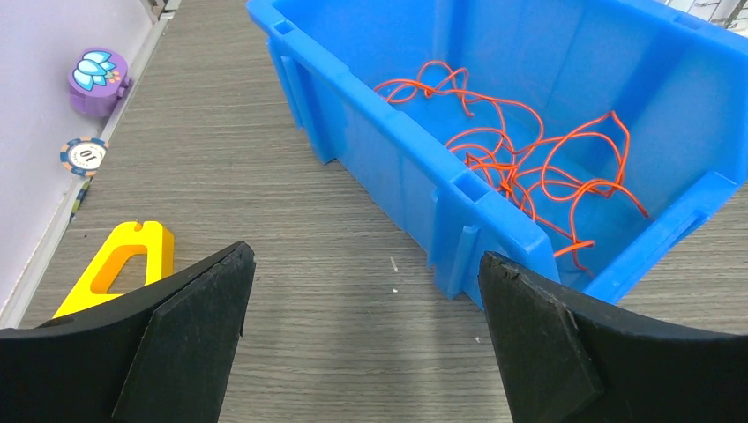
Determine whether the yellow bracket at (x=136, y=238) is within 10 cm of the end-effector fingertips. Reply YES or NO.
NO.
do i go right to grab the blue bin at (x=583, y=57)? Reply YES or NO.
YES.
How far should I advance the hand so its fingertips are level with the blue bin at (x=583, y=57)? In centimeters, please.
~12.0 cm.
